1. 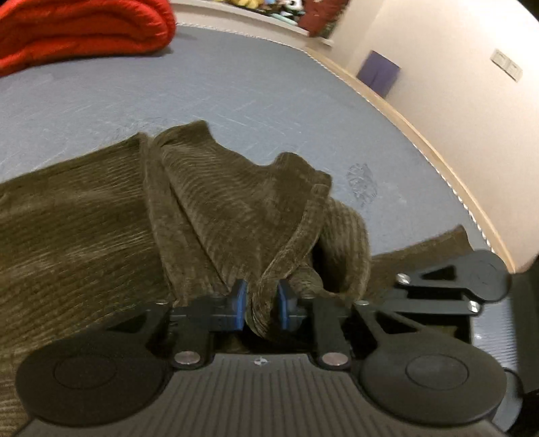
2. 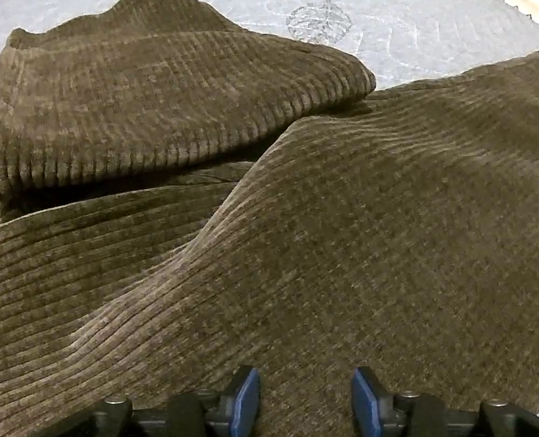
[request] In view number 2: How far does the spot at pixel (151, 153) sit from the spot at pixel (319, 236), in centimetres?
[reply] 9.5 cm
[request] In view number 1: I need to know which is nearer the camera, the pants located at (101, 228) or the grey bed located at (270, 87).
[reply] the pants
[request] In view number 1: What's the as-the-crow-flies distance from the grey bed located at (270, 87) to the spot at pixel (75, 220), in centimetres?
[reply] 58.5 cm
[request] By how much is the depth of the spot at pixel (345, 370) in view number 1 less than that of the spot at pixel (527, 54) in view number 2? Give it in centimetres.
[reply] 41.3 cm
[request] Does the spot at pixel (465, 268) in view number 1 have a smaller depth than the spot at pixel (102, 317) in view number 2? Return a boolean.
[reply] true
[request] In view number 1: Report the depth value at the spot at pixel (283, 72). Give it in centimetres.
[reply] 75.4 cm
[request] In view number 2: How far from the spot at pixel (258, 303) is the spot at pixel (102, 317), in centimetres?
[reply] 7.2 cm
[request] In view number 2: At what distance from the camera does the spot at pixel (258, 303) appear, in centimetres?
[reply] 16.6 cm
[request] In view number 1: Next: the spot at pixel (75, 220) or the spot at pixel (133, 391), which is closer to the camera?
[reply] the spot at pixel (133, 391)
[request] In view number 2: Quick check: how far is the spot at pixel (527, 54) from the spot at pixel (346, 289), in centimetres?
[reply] 53.2 cm
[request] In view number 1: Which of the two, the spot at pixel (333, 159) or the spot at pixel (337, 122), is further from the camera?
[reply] the spot at pixel (337, 122)
